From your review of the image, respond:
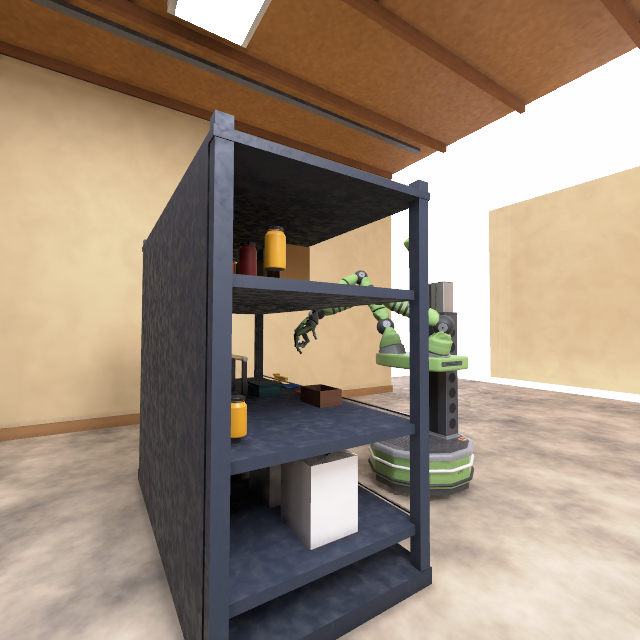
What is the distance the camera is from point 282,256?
45.38 inches

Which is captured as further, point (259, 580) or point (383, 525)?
point (383, 525)

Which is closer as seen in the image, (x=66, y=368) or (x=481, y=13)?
(x=481, y=13)

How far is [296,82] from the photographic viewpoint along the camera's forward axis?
3377 millimetres

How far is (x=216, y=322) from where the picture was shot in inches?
34.99

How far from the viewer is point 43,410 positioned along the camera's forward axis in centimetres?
308.9

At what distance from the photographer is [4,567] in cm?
137.2

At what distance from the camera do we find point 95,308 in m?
3.315

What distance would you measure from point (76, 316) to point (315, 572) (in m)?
3.219

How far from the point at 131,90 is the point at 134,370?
9.175 ft

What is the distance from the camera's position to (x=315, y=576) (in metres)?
1.058

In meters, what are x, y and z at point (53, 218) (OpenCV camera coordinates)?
(-2.404, -0.916, 3.158)

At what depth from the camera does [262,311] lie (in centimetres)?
219.1

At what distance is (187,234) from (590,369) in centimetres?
672.3

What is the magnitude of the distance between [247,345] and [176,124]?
2.517m

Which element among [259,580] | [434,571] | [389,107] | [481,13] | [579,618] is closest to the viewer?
[259,580]

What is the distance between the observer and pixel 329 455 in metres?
1.222

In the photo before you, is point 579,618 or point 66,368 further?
point 66,368

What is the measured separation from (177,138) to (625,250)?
644.7cm

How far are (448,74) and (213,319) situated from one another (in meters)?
3.712

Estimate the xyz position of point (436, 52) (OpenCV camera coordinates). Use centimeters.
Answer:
(98.8, -226.8, 296.8)

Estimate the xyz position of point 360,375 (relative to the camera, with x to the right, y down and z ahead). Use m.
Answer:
(0.582, 0.798, 5.034)

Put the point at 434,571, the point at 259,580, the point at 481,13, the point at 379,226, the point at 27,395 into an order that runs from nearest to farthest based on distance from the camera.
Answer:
1. the point at 259,580
2. the point at 434,571
3. the point at 481,13
4. the point at 27,395
5. the point at 379,226
